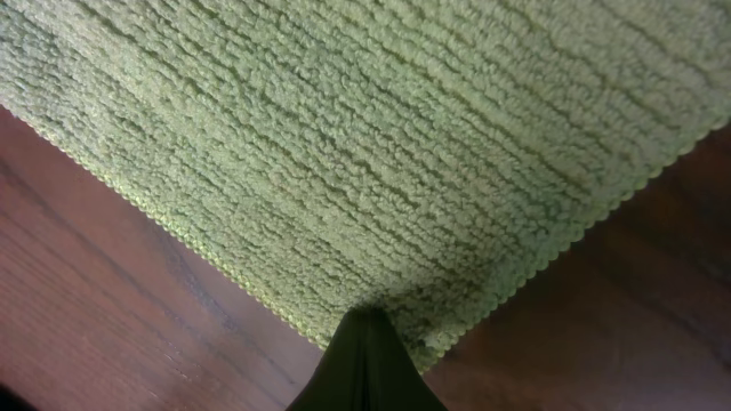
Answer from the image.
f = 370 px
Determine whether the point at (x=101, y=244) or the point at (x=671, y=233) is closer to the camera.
The point at (x=671, y=233) is closer.
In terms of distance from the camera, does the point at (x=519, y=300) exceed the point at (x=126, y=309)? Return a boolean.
False
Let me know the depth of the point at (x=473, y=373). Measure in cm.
Around 9.3 cm.
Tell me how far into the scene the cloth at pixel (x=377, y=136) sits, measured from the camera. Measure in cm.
Looks like 7.6 cm.
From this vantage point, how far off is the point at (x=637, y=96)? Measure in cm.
Depth: 6.1 cm.
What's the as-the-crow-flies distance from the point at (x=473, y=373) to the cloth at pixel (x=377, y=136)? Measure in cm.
They're about 6.4 cm apart.
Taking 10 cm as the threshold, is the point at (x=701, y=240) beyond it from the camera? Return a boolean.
False
